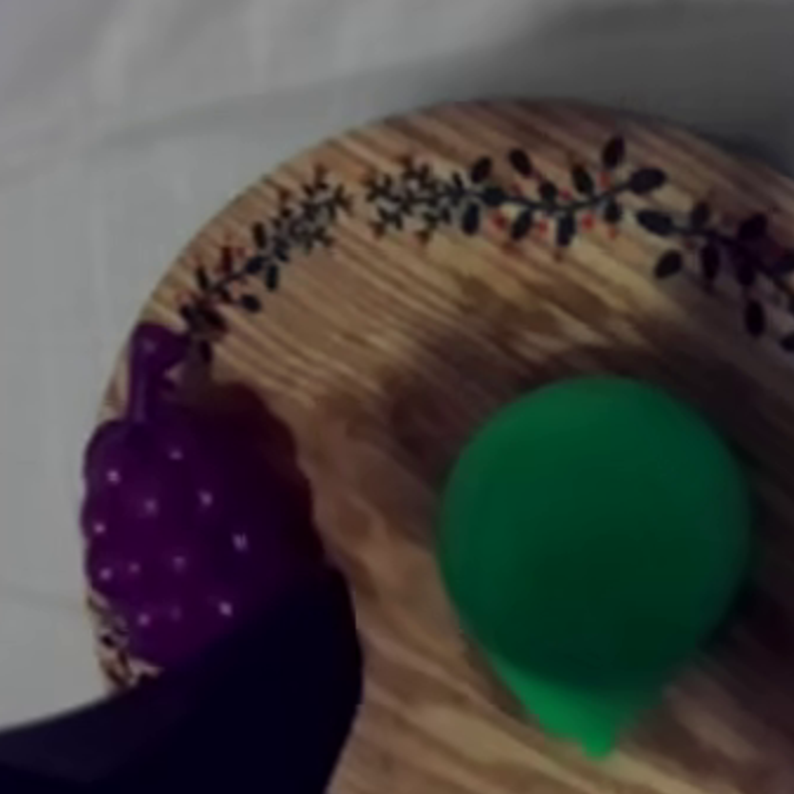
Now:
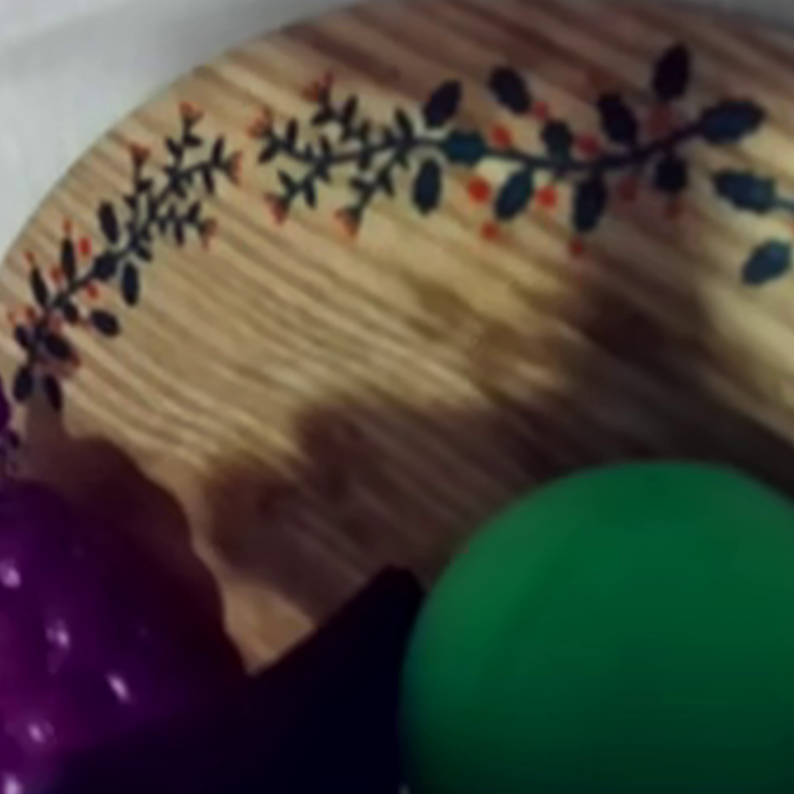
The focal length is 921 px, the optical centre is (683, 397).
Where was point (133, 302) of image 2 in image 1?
[273, 289]
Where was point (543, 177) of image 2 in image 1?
[539, 214]
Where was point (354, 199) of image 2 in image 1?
[425, 225]
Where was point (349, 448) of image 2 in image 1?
[414, 389]
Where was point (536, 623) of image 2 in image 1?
[509, 444]
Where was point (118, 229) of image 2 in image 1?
[266, 240]
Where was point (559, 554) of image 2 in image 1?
[526, 411]
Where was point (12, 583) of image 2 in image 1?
[175, 457]
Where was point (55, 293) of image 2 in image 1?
[214, 282]
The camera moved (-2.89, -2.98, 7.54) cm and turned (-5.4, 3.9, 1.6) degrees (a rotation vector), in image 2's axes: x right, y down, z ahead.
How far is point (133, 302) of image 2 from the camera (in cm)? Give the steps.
Match in image 1: (273, 289)
Lens distortion: too large to triangulate
Depth ~ 14.1 cm
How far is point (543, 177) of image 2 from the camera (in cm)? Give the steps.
Match in image 1: (539, 214)
Lens distortion: small
Without the rotation = (539, 214) rotated by (5.4, -3.9, -1.6) degrees = (463, 124)
Shift in x = 463 - 543 = -80 px
Pixels from centre = 463 - 683 = -220 px
Depth = (focal length * move right - pixels from centre * move ahead) / shift = (921 * (-2.89) - (-220) * 7.54) / (-80) = (-2661.69 - (-1658.8)) / (-80) = -1002.89 / (-80) = 12.5 cm
